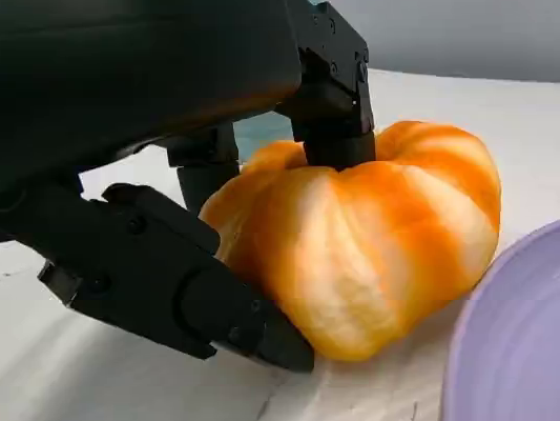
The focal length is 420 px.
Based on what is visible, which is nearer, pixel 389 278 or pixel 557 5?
pixel 389 278

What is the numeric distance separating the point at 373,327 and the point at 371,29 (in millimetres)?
337

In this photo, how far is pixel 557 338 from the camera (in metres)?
0.134

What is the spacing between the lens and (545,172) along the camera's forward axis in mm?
222

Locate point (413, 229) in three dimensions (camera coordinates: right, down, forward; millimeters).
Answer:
(38, 6, 116)

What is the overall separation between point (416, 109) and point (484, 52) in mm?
103

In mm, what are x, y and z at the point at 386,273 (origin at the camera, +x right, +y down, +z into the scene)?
(29, 17, 112)

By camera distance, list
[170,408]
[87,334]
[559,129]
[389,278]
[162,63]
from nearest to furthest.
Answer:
[162,63]
[389,278]
[170,408]
[87,334]
[559,129]

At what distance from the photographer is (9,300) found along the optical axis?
19.2 centimetres

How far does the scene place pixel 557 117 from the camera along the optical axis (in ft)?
0.890

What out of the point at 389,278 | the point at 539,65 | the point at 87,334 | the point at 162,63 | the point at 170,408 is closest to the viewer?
the point at 162,63

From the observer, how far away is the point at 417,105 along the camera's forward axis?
30.8 cm

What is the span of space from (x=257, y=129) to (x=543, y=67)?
0.856ft

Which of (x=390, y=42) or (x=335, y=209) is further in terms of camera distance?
(x=390, y=42)

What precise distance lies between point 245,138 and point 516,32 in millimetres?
253

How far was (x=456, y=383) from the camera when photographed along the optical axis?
110mm

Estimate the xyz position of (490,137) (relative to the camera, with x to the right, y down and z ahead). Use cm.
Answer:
(13.6, -4.8, 25.8)

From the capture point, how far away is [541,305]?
0.139 metres

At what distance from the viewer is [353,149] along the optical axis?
0.136 meters

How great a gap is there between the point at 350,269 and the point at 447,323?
0.224 ft

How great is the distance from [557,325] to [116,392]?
15.5 centimetres

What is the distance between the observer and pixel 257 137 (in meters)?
0.229

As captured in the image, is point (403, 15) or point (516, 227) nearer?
point (516, 227)
